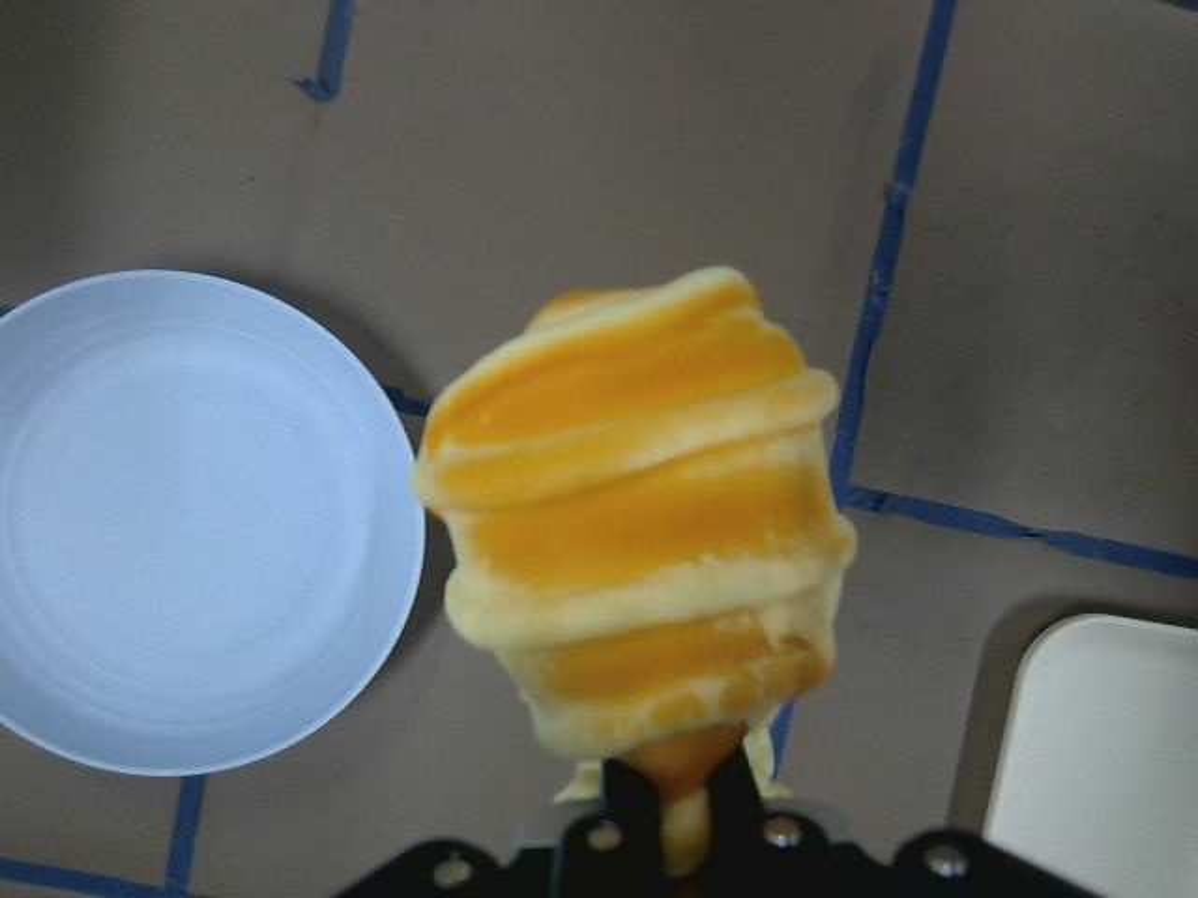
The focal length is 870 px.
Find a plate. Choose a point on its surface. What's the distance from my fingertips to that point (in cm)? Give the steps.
Where the fingertips would meet: pixel (667, 764), depth ≈ 16.0 cm
Plate: pixel (214, 519), depth ≈ 36.7 cm
Forward = object depth - fingertip depth = 36.7 - 16.0 = 20.7 cm
Right of the fingertips ≈ -17.6 cm
Down from the fingertips ≈ -2.9 cm
Straight-line distance = sqrt(forward^2 + right^2 + down^2) = sqrt(20.7^2 + (-17.6)^2 + (-2.9)^2) = 27.3 cm
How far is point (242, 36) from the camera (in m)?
0.35
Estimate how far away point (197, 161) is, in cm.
35.6
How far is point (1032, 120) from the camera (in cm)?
36.9
